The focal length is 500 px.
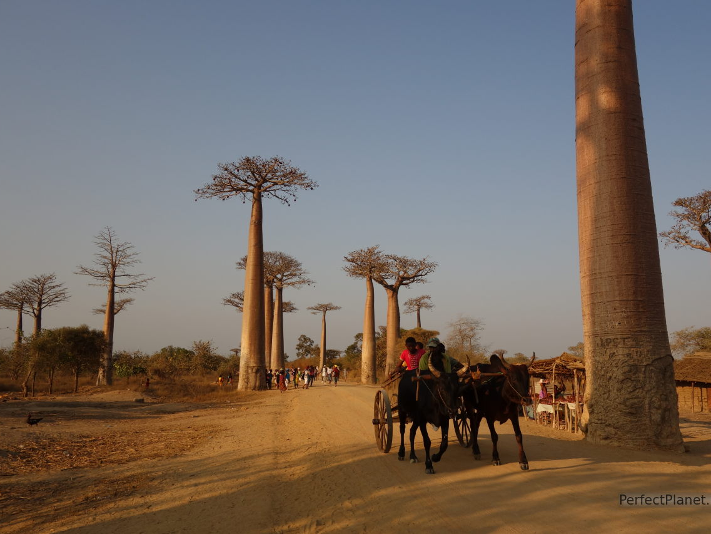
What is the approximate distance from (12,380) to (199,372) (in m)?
14.9

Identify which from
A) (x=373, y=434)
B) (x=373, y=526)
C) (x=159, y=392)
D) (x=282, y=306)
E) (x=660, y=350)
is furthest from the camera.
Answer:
(x=282, y=306)

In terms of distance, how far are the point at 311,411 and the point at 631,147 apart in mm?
10690

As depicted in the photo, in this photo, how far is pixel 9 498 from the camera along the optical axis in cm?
593

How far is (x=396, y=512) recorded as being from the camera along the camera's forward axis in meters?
4.77

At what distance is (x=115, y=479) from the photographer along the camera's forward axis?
679 cm

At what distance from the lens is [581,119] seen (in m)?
9.18

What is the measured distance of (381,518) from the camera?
15.4 ft

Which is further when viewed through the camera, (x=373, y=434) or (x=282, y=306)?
(x=282, y=306)

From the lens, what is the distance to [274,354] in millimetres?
41353

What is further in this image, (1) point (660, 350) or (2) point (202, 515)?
(1) point (660, 350)

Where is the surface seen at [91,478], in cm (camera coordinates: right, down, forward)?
(-361, 289, 691)

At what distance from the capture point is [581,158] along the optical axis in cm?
904

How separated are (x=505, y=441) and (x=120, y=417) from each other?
11.4 meters

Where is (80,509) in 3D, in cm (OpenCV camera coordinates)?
(-297, 263, 548)

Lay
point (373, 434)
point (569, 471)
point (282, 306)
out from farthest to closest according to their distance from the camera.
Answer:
point (282, 306), point (373, 434), point (569, 471)

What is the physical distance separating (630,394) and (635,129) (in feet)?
15.1

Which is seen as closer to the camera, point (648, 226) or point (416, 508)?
point (416, 508)

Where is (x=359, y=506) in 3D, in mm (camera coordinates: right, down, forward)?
(41, 2445, 5078)

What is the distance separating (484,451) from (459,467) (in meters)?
1.06

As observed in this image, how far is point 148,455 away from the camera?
28.2ft

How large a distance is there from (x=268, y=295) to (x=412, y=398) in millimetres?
34480

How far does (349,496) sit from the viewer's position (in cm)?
543
